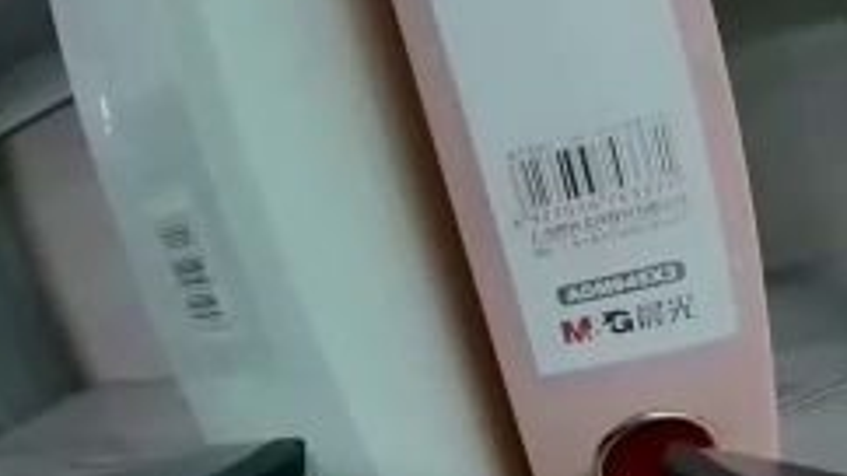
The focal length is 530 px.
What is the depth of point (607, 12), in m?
0.090
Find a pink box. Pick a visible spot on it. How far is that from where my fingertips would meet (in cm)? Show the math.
Where the fingertips would meet: at (430, 441), depth ≈ 10.7 cm
Pink box: at (533, 68), depth ≈ 9.5 cm
Ahead = object depth - fingertip depth = 9.5 - 10.7 = -1.2 cm
Right of the fingertips ≈ 2.0 cm
Down from the fingertips ≈ -7.6 cm
Total distance = √(ahead² + right² + down²) = √((-1.2)² + 2.0² + (-7.6)²) = 7.9 cm
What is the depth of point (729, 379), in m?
0.102
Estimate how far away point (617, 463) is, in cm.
11.0
